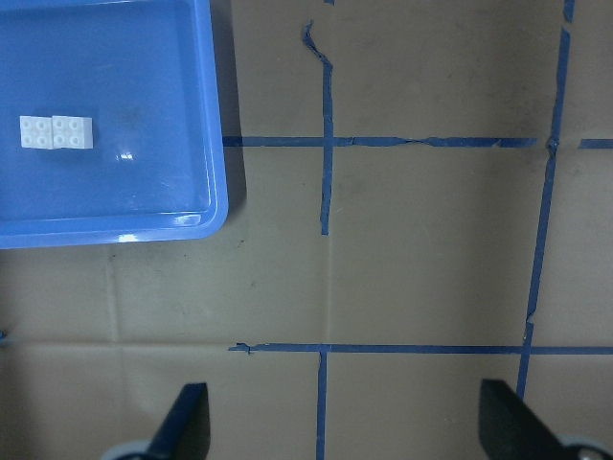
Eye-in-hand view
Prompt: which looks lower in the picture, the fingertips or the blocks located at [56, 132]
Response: The fingertips are lower in the picture.

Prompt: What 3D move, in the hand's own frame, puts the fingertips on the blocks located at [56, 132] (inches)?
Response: The gripper should go 10.7 in to the left, 4.9 in up and 12.2 in forward.

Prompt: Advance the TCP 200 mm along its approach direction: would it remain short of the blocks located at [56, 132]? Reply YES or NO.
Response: YES

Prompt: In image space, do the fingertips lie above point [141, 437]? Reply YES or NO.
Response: YES.

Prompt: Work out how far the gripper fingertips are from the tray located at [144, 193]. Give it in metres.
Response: 0.391 m from the fingertips.

